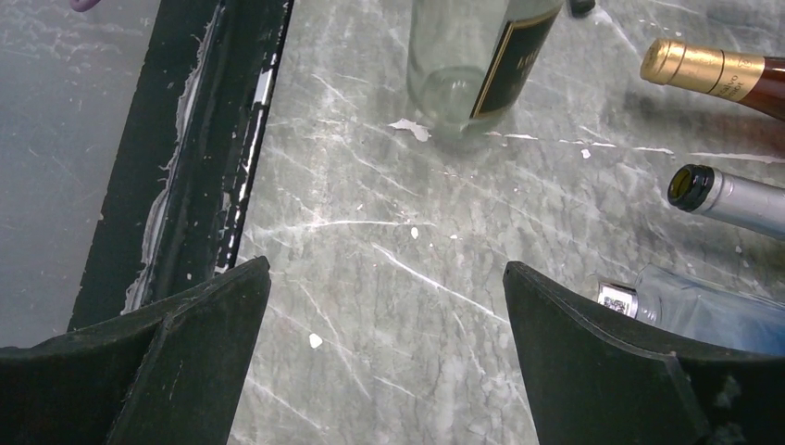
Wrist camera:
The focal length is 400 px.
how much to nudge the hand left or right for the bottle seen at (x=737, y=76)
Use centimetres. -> 22.2 centimetres right
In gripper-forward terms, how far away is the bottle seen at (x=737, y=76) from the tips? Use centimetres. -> around 15.4 centimetres
